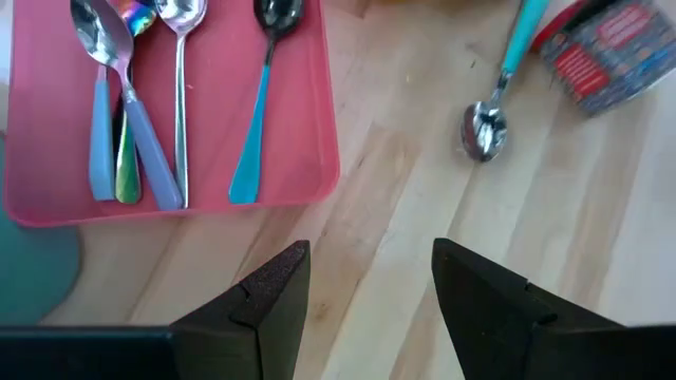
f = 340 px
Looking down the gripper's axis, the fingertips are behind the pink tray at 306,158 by 6.3 inches.
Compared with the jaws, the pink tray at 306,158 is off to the left.
